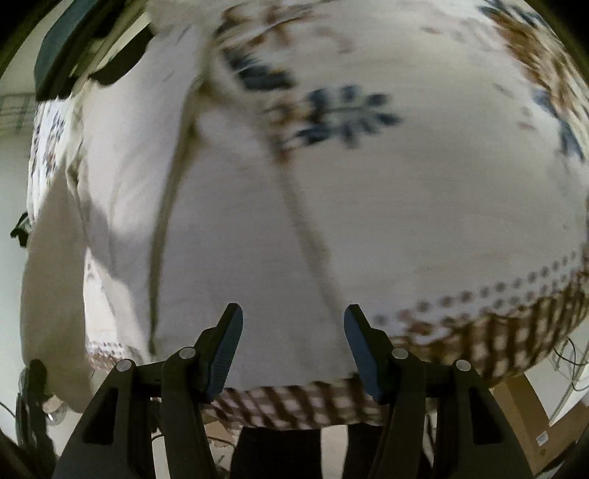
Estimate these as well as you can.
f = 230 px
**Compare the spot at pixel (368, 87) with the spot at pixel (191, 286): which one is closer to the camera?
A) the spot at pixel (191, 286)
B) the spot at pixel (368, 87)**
B) the spot at pixel (368, 87)

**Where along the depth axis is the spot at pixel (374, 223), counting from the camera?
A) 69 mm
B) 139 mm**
B) 139 mm

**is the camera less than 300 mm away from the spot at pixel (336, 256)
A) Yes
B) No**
A) Yes

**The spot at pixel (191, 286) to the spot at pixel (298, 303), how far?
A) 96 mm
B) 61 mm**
A) 96 mm

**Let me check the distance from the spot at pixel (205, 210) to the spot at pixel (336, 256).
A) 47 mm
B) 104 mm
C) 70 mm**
B) 104 mm

